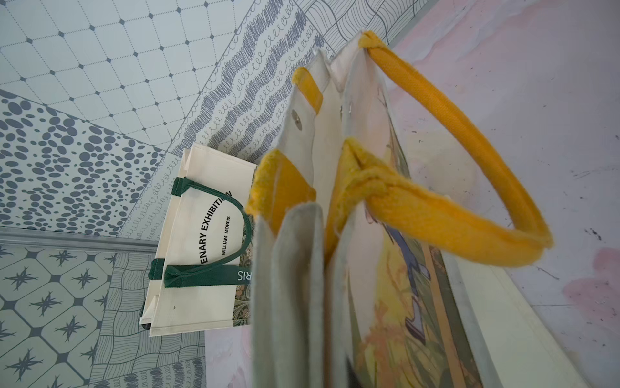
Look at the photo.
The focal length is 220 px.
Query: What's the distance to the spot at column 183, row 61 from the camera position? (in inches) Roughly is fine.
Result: 16 in
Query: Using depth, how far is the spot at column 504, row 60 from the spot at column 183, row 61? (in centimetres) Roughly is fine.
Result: 54 cm
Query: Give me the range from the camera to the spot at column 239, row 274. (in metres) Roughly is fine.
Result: 0.48 m
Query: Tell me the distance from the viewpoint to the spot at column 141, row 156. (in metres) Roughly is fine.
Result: 0.51 m
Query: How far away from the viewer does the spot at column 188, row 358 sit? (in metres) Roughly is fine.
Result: 0.66 m
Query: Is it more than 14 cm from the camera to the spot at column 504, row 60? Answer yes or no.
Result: yes
